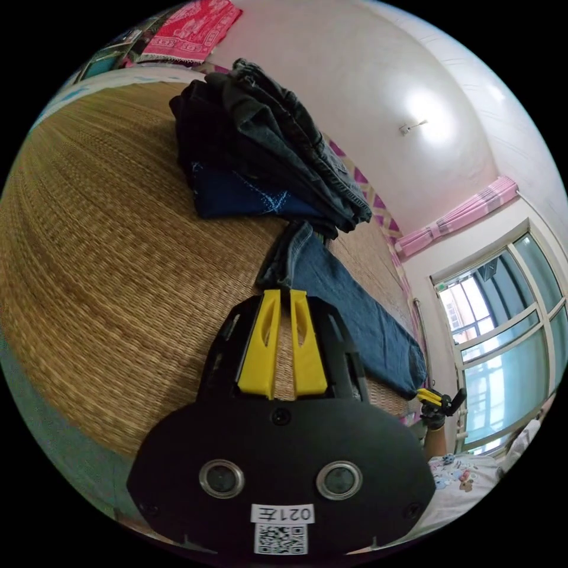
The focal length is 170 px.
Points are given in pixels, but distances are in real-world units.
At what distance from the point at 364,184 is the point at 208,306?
88.37 inches

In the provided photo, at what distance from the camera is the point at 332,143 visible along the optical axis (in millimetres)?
1394

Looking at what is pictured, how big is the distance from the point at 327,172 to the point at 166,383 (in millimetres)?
318

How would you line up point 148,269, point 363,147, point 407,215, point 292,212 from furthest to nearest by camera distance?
point 407,215
point 363,147
point 292,212
point 148,269

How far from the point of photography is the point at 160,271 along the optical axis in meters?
0.129

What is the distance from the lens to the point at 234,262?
191mm

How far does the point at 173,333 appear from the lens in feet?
0.393

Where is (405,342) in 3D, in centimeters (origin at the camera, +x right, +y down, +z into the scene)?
(51.2, 23.4, 59.3)

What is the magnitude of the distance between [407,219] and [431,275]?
2.735 ft

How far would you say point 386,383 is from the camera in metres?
0.390

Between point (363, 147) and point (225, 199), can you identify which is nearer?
point (225, 199)

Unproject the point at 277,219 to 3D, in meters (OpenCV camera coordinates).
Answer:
(-0.020, -0.127, 0.288)

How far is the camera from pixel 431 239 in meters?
1.615

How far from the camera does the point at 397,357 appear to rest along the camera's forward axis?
1.572ft

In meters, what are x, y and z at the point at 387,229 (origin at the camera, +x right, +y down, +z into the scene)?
(1.432, -0.847, 2.040)

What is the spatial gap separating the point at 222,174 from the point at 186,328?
18.3 centimetres

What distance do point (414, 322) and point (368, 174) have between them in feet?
5.622

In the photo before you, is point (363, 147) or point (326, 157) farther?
point (363, 147)

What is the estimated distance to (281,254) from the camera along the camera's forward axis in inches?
9.42

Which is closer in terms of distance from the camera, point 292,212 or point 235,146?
point 235,146

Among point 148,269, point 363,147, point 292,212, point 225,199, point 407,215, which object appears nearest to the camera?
point 148,269

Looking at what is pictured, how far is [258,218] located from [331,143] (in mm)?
1970

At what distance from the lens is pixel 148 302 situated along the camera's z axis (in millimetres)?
113
